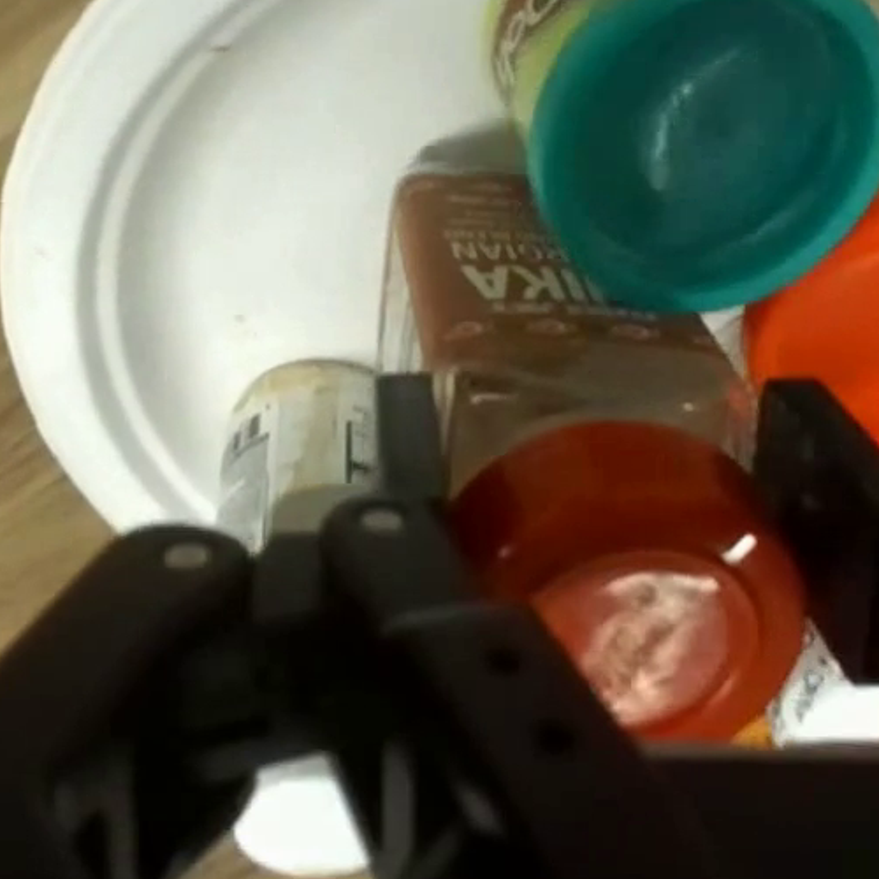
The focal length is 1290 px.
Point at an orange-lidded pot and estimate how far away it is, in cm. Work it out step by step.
Pixel: (610, 530)
Opposite edges: (525, 441), (776, 689)
Apparent span = √((776 - 525)² + (689 - 441)²) = 353 px
Physical span ≈ 4.0 cm
Distance = focal length × physical span / apparent span = 1290 × 4.0 / 353 = 14.6 cm
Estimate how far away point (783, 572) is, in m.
0.148
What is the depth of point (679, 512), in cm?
14.4
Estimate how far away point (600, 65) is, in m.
0.170
